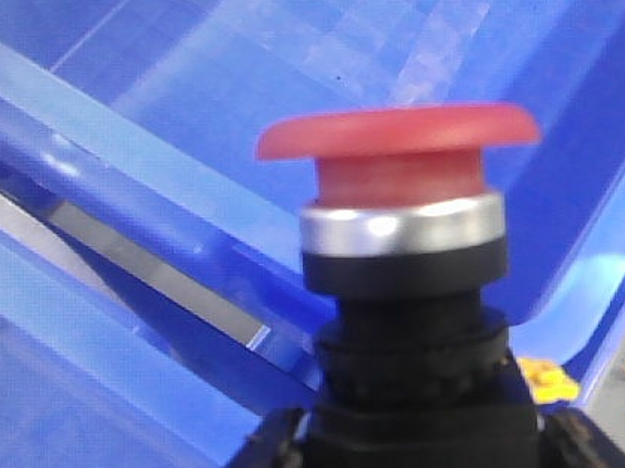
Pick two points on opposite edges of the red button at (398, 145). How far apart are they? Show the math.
Actual size ≈ 1.3 cm
Endpoints: (396, 110), (402, 205)
Size in pixels = √((402 - 396)² + (205 - 110)²) = 95 px
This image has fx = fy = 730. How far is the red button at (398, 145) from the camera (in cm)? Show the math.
Distance = focal length · actual size / size in pixels = 730 · 1.3 / 95 = 10.0 cm
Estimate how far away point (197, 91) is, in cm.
41.8
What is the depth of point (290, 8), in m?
0.45
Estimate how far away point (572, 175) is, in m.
0.42
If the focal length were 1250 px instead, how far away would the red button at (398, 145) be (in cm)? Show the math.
Distance = focal length · actual size / size in pixels = 1250 · 1.3 / 95 = 17.1 cm
